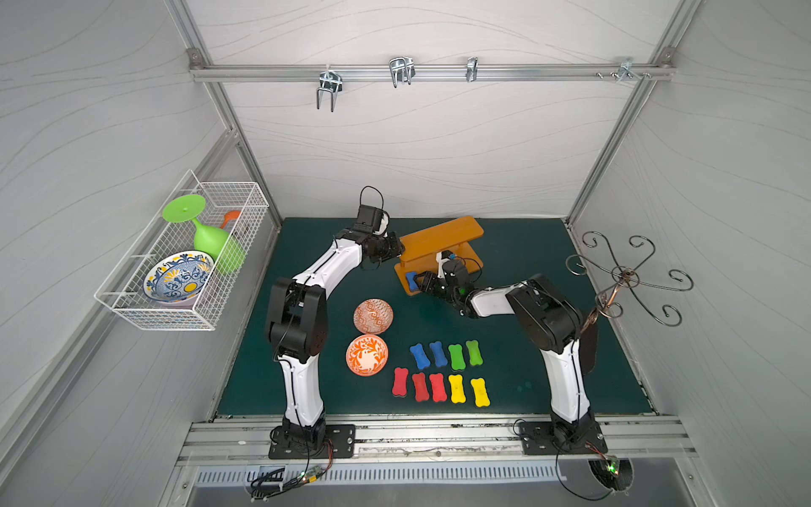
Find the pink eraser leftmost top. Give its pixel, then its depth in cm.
(400, 388), 82.2 cm
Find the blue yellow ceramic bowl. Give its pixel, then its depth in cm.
(180, 277), 63.9 cm
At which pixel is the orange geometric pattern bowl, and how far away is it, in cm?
(372, 316), 95.9 cm
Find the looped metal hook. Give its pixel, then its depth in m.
(402, 69), 0.783 m
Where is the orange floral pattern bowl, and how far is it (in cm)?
(367, 355), 87.9 cm
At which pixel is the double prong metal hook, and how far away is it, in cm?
(333, 81), 79.7 cm
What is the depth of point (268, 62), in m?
0.82
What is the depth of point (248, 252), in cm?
72.8
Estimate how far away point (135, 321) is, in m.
0.58
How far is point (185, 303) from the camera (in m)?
0.57
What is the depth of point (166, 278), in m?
0.62
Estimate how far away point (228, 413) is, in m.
0.82
